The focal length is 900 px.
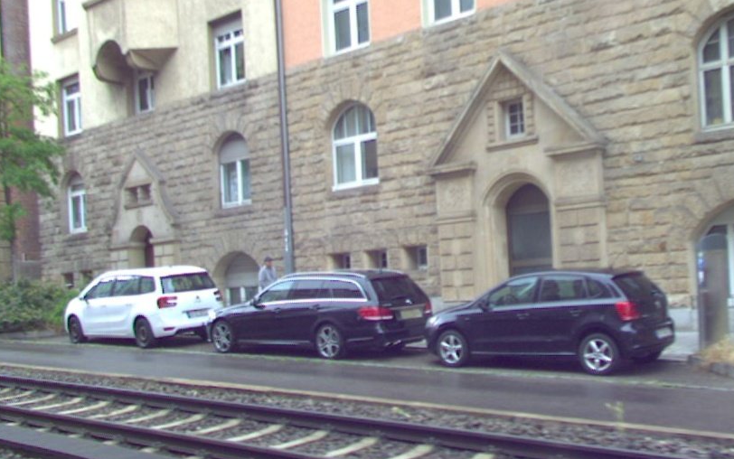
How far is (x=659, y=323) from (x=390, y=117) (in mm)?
10062

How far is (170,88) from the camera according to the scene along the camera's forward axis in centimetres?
2672

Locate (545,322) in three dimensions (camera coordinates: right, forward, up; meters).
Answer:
(2.55, 12.67, -1.28)

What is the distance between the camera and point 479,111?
18.9 meters

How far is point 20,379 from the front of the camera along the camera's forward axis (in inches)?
514

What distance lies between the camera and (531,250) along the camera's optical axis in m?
18.9

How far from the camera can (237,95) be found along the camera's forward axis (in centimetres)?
2454

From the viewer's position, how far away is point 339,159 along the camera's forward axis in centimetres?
2263

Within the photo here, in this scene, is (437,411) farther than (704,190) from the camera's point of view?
No

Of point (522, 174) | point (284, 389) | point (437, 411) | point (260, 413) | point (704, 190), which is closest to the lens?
point (437, 411)

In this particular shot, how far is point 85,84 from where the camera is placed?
29857 mm

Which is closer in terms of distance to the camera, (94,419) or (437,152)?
(94,419)

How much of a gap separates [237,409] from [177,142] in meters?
17.6

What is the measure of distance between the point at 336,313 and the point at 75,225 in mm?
18756

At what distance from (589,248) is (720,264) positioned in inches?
155

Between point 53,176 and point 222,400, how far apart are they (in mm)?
19160

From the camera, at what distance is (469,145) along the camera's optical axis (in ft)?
62.9

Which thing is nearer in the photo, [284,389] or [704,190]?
[284,389]

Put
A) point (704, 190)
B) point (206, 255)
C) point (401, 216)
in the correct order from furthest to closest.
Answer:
1. point (206, 255)
2. point (401, 216)
3. point (704, 190)

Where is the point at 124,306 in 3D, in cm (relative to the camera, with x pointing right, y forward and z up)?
(-519, 1951, -163)

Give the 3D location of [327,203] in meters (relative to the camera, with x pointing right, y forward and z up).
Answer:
(-0.93, 22.13, 0.60)

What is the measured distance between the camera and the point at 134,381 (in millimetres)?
12354

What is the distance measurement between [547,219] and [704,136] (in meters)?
3.90
